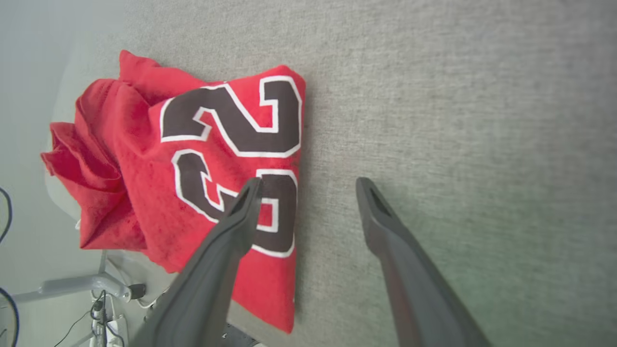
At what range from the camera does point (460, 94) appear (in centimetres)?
9.8

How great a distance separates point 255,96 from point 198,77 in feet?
0.305

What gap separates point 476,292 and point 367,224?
5.4 cm

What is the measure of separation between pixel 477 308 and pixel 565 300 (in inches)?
1.15

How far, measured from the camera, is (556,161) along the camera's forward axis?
8.2 cm

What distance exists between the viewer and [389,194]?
109mm

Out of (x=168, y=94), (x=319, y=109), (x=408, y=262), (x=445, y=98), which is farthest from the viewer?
(x=168, y=94)

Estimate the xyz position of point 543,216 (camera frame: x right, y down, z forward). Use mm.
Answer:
(86, 17, 83)

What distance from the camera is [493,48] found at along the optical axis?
94 mm

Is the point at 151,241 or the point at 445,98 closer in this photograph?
the point at 445,98

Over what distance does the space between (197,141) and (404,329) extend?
0.382 ft

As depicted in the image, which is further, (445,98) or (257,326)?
(257,326)

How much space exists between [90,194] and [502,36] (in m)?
0.246

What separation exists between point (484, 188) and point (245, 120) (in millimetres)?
111

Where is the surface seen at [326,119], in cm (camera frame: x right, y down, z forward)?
(1.0, -2.8, 12.7)

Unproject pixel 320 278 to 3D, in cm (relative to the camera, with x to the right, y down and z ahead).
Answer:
(0.7, 5.7, 12.5)

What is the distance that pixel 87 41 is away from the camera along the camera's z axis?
356 millimetres

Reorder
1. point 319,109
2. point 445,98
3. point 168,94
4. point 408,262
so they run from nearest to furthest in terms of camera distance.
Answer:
point 408,262 < point 445,98 < point 319,109 < point 168,94

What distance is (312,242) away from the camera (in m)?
0.128

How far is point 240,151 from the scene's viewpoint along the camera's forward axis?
119 millimetres

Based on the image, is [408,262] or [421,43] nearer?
[408,262]

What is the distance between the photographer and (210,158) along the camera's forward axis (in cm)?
11.9

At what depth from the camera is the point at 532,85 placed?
0.087 meters
